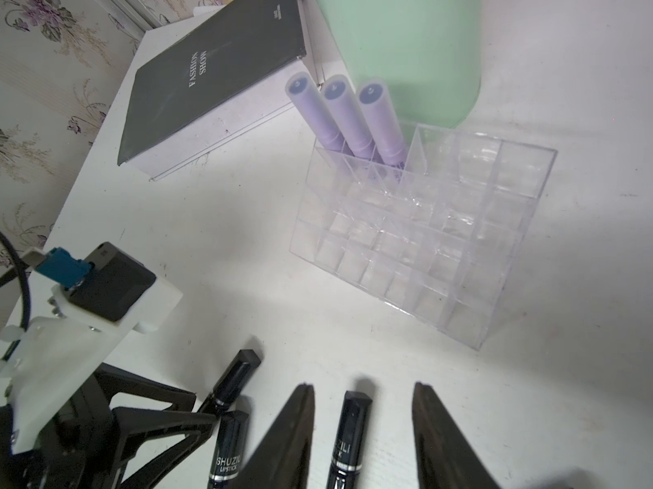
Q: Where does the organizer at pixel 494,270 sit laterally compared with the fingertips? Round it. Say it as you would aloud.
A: Right: four inches.
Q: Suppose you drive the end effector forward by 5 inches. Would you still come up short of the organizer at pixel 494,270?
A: No.
